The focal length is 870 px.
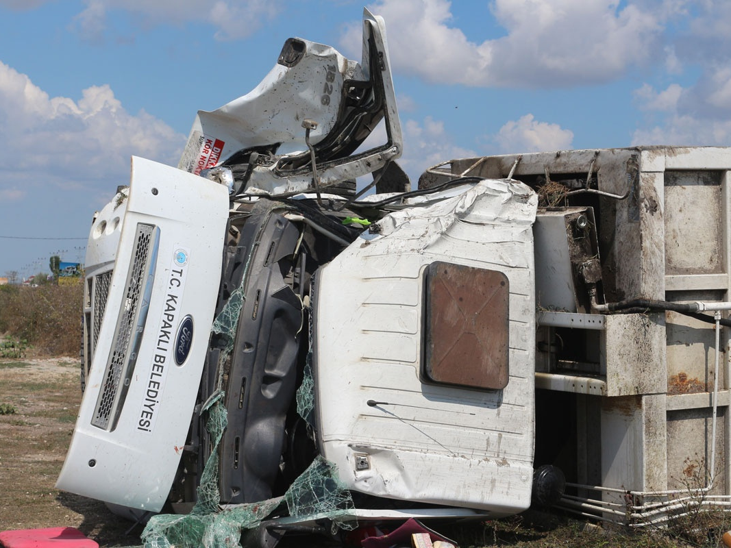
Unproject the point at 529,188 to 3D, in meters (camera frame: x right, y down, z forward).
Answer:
(0.86, -0.45, 4.59)

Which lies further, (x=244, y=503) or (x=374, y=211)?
(x=374, y=211)

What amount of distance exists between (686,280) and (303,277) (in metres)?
1.96

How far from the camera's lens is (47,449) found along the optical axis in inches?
276

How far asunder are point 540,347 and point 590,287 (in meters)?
0.43

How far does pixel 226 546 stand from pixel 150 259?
53.1 inches

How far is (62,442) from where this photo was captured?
287 inches

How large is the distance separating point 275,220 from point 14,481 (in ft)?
9.63

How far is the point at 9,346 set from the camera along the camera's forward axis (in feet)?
51.1

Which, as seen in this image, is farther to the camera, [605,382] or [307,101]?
[307,101]

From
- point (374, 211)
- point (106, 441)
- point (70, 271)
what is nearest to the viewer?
point (106, 441)

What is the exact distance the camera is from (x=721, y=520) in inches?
172

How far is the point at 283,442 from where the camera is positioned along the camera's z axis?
4.24m

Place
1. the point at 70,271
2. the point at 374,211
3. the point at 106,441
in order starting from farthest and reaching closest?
the point at 70,271, the point at 374,211, the point at 106,441

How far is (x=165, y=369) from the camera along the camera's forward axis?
160 inches

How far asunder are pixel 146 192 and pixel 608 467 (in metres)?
2.69

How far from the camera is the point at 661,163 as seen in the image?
4.41 metres

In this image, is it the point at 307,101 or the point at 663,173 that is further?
the point at 307,101

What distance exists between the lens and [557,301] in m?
4.60

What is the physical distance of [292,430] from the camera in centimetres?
432

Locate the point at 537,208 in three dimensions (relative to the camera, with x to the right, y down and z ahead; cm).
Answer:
(92, -35, 466)

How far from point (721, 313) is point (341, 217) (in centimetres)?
208

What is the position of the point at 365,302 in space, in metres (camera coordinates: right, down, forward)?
(0.00, 0.13, 4.12)
